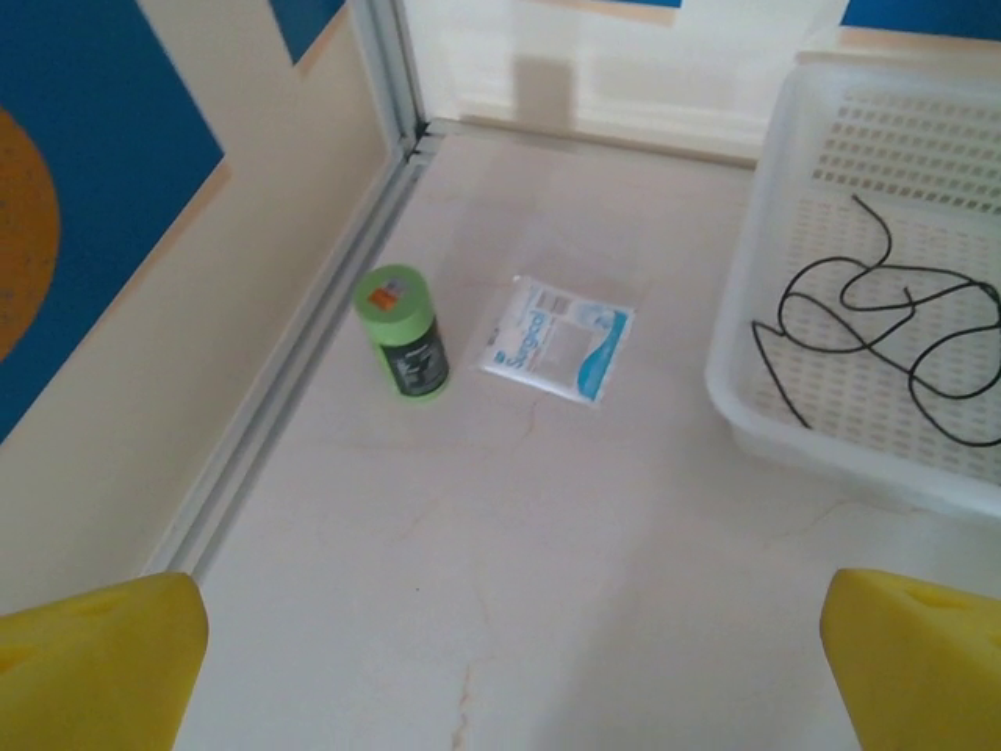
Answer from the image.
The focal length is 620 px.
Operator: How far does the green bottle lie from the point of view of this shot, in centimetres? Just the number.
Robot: 39.8
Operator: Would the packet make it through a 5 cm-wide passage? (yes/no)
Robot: no
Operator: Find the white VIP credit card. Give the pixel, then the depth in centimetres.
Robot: no white VIP credit card in this image
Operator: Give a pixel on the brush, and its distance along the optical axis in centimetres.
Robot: brush not visible
